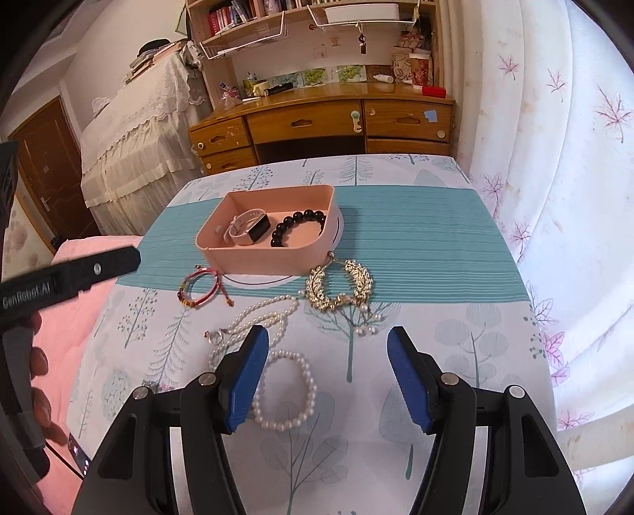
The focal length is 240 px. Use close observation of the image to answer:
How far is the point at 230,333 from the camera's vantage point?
246 mm

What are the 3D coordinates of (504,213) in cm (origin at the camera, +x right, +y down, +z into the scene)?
(40.4, -13.4, 43.5)

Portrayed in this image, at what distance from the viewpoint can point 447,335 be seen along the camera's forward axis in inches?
8.29

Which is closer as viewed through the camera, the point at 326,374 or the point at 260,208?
the point at 326,374

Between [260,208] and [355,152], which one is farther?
[355,152]

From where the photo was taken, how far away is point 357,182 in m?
0.404

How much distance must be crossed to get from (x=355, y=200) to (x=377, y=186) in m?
0.056

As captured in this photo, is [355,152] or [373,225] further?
[355,152]

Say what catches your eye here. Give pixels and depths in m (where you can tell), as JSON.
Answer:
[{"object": "gold leaf necklace", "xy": [341, 285]}, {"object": "black bead bracelet", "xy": [295, 226]}, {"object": "red cord bracelet", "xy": [200, 287]}, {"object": "pink tray", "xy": [274, 259], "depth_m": 0.268}, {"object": "pink watch", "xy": [248, 229], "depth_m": 0.318}]

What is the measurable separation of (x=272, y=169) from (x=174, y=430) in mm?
506

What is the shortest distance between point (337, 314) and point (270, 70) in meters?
1.531

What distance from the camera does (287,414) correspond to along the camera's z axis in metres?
0.186

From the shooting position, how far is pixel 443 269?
0.857 ft

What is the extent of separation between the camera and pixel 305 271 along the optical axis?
0.915 feet

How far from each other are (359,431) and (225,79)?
1.646 metres

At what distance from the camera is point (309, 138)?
0.894 meters

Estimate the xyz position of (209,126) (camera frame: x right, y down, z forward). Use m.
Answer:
(-0.552, -0.679, 0.880)

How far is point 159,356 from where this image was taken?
0.775ft
